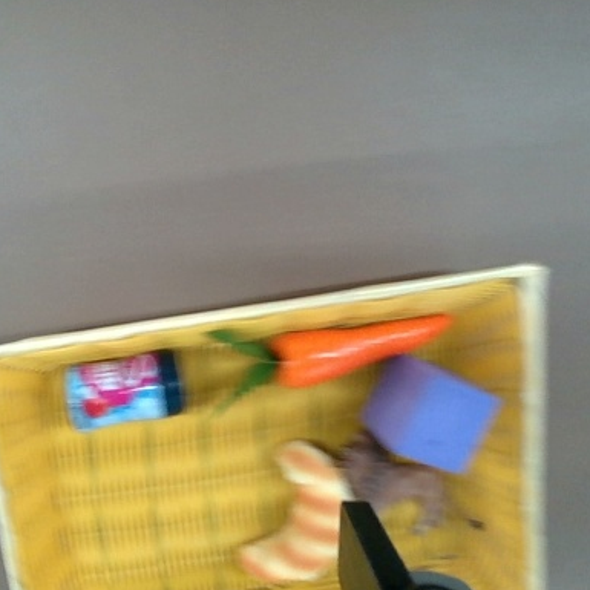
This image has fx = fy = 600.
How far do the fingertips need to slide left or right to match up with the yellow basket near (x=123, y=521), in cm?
5.6 cm to the left.

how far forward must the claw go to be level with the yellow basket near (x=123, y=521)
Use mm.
Approximately 292 mm.

